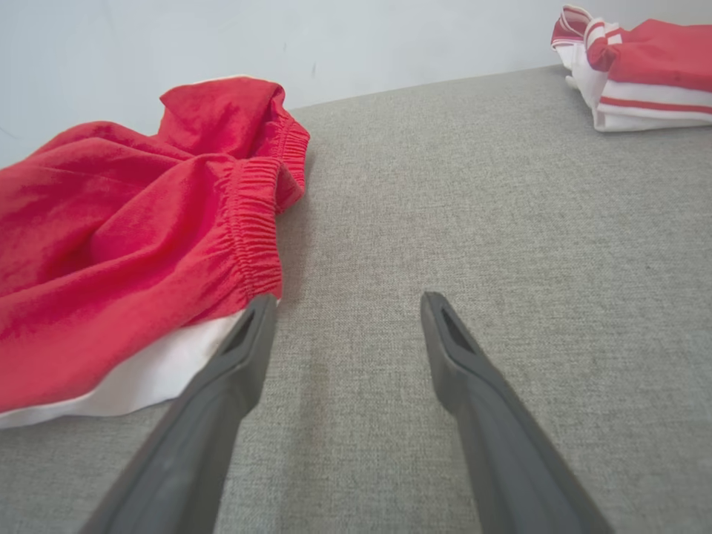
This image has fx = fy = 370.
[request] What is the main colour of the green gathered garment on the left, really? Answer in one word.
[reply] Red
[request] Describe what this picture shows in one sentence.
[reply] Two gripper fingers reach over a grey fabric-like surface with a red and white garment on the left and a folded red and white cloth item at the top right, against a pale wall.
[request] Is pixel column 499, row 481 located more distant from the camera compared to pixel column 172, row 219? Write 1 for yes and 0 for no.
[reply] 0
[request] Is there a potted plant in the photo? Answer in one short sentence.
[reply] No, there is no potted plant in view.
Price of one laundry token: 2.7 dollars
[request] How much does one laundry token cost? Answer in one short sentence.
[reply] One laundry token costs 2.7 dollars.
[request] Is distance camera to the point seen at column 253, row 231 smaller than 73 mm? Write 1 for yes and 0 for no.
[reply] 0
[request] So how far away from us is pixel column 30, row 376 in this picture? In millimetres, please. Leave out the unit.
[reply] 129
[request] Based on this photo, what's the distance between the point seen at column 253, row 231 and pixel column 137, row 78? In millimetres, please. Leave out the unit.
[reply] 606
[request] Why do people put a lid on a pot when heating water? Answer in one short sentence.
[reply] A lid keeps the heat in so the water boils faster.
